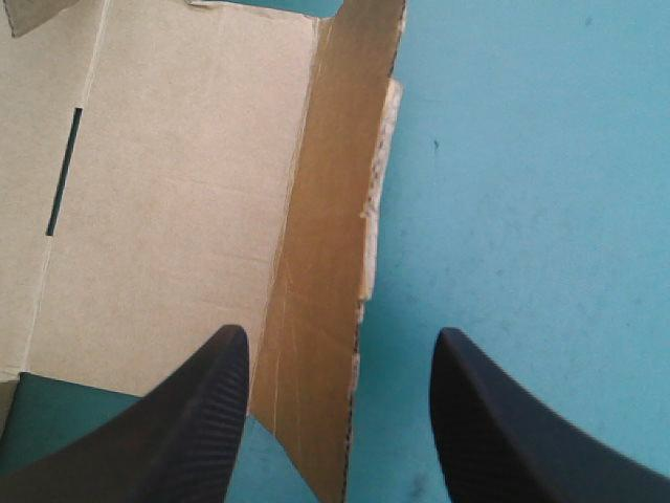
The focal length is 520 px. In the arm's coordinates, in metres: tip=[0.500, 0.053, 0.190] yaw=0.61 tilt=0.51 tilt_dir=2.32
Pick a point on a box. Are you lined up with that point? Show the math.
Box: pixel (178, 210)
Spot straight below the gripper: (342, 356)
Offset right in the image ≈ -0.081 m
Offset up in the image ≈ 0.055 m
Image right, in the arm's axes = (cos(yaw), sin(yaw)) = (cos(0.61), sin(0.61)) = (0.820, 0.573)
Image up, in the arm's axes = (-sin(yaw), cos(yaw)) = (-0.573, 0.820)
Move = offset right × image right + offset up × image up = -0.081 × (0.820, 0.573) + 0.055 × (-0.573, 0.820) = (-0.098, -0.001) m
Goal = tip + move = (0.500, 0.053) + (-0.098, -0.001) = (0.402, 0.052) m
Length of the move = √((-0.098)² + (-0.001)²) = 0.098 m
Lined up (within 0.02 m)? 0.098 ≥ 0.02, so no
